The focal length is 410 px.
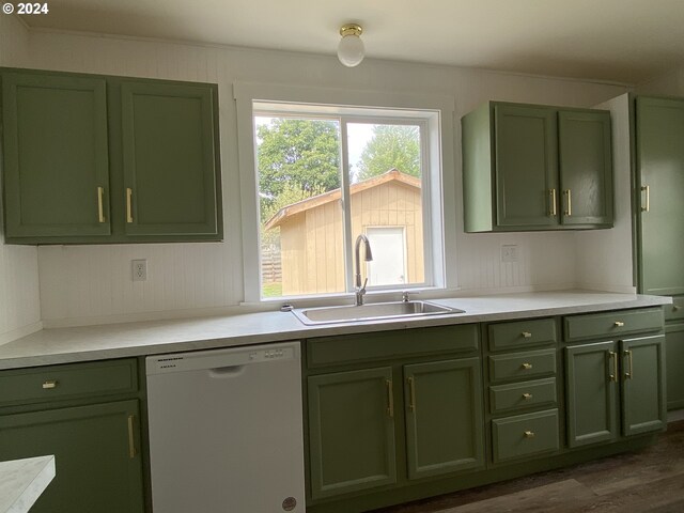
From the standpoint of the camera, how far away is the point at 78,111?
184 cm

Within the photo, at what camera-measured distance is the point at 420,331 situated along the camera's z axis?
1.99 meters

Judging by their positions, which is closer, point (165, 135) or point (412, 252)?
point (165, 135)

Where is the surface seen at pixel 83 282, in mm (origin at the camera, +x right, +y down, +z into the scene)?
(-1364, 138, 2146)

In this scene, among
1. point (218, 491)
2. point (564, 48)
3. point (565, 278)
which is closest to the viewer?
point (218, 491)

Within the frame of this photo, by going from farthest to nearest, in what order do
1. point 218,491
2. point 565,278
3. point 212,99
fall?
1. point 565,278
2. point 212,99
3. point 218,491

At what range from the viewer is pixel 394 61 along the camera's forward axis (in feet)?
8.68

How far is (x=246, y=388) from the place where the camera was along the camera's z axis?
1.75 metres

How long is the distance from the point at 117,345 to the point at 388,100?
6.79ft

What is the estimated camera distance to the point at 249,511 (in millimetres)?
1752

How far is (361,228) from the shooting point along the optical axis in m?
2.69

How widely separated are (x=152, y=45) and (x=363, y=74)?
124 centimetres

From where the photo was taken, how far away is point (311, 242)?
2.60m

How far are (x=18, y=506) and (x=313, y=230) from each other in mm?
2081

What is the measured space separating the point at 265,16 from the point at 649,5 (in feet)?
6.51

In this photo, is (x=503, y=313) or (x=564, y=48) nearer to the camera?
(x=503, y=313)

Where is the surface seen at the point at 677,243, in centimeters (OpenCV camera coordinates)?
(219, -9, 265)

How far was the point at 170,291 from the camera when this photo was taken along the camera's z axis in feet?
7.46

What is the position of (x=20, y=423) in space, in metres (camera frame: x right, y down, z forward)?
(-1.21, 0.63, 1.53)

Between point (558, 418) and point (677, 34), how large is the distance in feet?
7.76

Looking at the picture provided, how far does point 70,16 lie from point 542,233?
10.3ft

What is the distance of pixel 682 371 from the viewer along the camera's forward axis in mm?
2666

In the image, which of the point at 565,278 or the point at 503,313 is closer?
the point at 503,313
